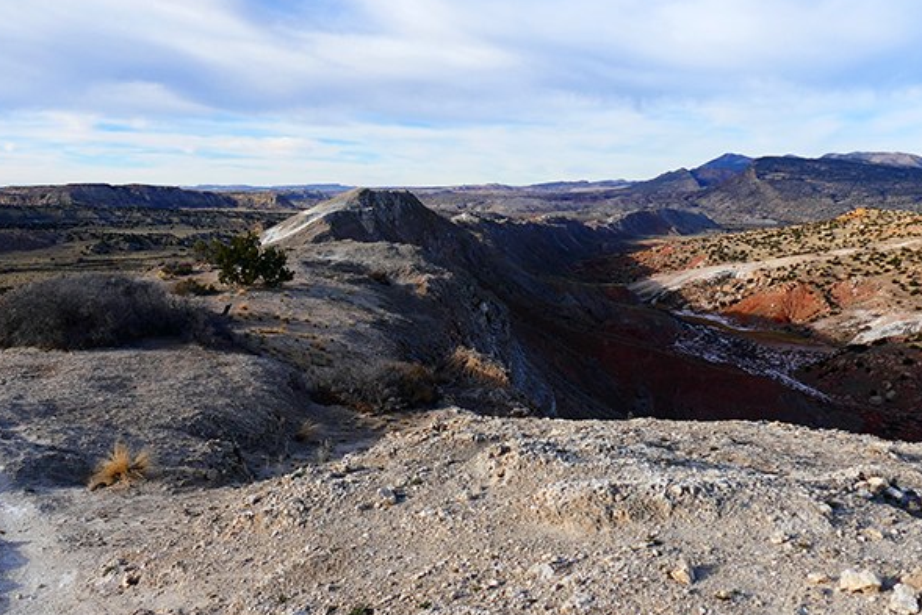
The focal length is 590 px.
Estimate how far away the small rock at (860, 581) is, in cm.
432.0
